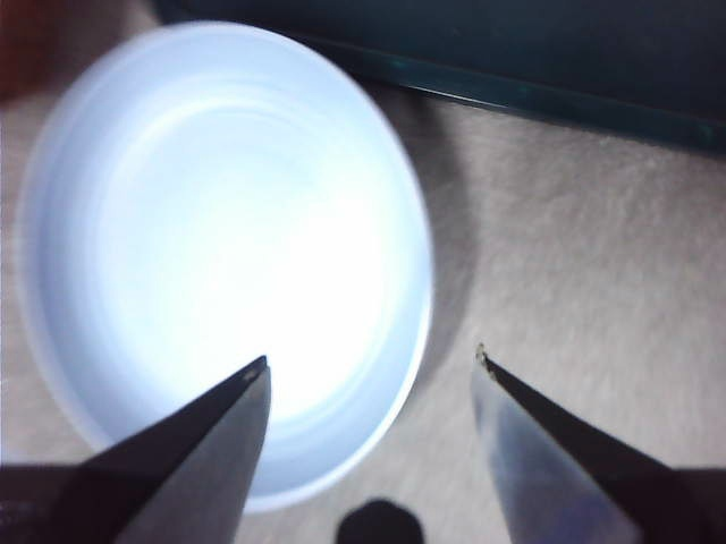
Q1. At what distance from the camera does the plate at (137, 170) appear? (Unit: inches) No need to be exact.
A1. 10 inches

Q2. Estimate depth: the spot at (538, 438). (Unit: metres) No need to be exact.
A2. 0.09 metres

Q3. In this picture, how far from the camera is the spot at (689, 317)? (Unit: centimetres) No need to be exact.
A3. 18 centimetres

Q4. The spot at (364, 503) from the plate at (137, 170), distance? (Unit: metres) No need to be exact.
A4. 0.19 metres

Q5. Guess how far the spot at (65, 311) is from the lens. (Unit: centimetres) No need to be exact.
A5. 25 centimetres

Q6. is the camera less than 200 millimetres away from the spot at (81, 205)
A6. no

